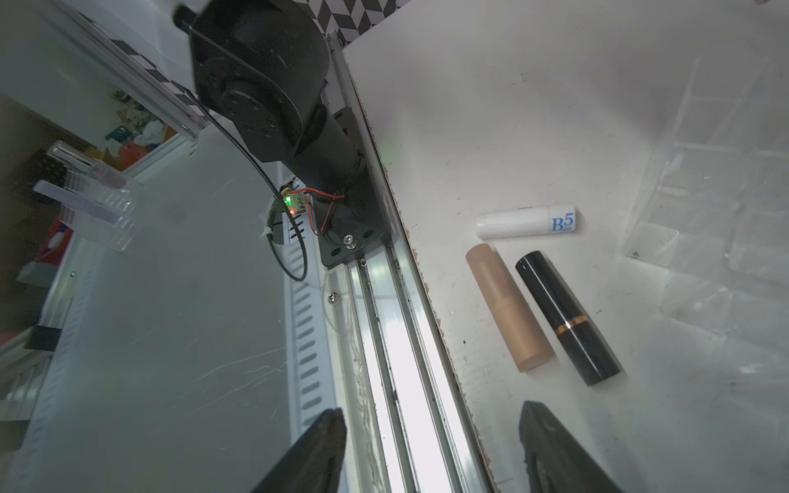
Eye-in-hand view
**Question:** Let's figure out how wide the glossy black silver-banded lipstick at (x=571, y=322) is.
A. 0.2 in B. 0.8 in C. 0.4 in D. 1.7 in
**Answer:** B

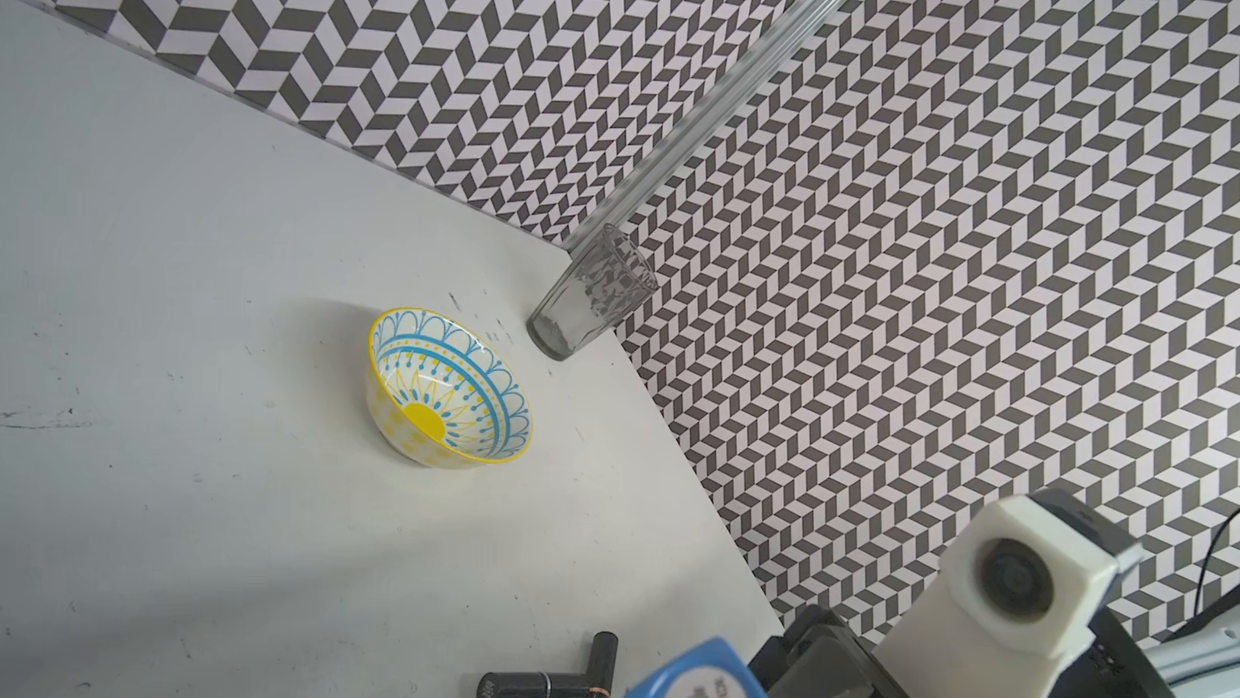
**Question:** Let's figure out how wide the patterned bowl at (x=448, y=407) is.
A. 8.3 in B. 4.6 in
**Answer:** B

